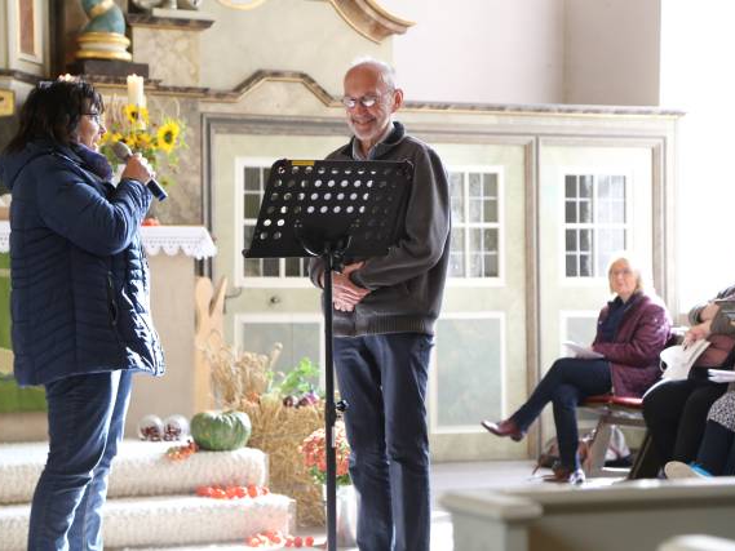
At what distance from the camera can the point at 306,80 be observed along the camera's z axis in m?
7.69

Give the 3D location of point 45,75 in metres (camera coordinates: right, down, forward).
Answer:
(-1.80, -1.12, 7.30)

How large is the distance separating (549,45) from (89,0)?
3502 mm

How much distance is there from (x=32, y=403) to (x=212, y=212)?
2319mm

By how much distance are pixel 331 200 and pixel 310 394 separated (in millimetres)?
2663

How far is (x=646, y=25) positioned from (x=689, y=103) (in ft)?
1.93

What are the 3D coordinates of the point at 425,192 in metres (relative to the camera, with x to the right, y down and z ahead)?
(0.16, -0.23, 3.67)

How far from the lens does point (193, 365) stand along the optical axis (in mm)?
5802

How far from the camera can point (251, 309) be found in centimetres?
769

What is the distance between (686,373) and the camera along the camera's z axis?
19.5 ft

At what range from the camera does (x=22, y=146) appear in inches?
135

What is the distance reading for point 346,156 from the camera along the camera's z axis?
392 centimetres

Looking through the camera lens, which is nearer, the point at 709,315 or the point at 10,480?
the point at 10,480

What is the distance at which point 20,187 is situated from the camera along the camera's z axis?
3.39 m

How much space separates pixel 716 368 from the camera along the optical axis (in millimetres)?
5878

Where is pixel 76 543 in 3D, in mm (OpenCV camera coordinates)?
(-777, 719, 3491)

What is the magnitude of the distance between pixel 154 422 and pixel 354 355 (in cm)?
203

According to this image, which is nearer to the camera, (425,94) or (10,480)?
(10,480)

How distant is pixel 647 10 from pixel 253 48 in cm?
271

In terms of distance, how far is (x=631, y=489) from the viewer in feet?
5.61

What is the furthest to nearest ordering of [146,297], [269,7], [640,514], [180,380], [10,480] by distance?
[269,7] → [180,380] → [10,480] → [146,297] → [640,514]

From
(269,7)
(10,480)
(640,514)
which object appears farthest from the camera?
(269,7)

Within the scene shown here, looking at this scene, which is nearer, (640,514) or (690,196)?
(640,514)
